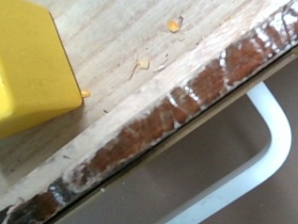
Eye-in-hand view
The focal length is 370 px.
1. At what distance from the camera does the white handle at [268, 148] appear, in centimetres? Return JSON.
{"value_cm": 12.6}
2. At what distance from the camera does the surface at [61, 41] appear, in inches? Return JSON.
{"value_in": 7.1}
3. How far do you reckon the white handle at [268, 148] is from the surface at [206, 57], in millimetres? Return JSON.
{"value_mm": 47}
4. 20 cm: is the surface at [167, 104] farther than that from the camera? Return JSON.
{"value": false}
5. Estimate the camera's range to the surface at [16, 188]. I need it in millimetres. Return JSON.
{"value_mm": 126}
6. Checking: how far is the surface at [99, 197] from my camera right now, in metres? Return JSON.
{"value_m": 0.312}
